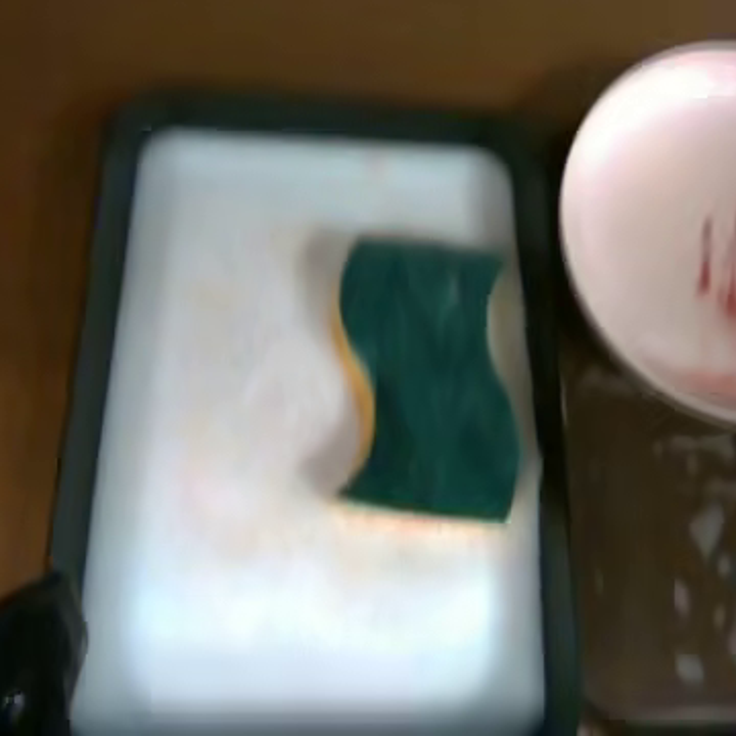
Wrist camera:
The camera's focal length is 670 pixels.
Operator question: how far should I jog the arm left/right and up/down to center on the tray at pixel (223, 119)? 8.9 cm to the left, then 4.1 cm up
What's the horizontal offset of the sponge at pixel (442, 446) from the tool tip in this view? 1.2 cm to the right
Depth to the tray at pixel (223, 119), please. About 31.1 cm
Forward distance along the tool axis, fingertips to the sponge? About 15.1 cm
